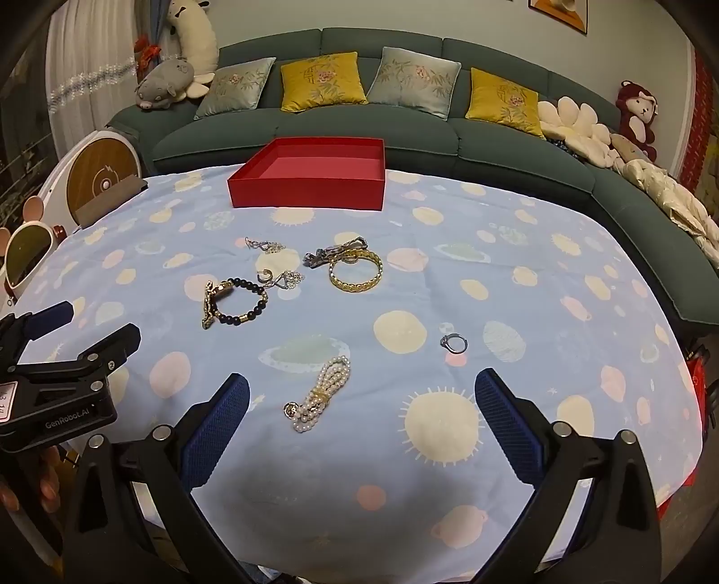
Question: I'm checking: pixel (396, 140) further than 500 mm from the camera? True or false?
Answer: true

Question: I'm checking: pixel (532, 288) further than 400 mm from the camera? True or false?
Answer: false

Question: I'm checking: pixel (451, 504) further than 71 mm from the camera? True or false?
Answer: true

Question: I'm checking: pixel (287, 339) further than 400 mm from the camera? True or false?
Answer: false

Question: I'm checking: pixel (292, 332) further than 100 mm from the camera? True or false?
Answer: true

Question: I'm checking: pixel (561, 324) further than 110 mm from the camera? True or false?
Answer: true

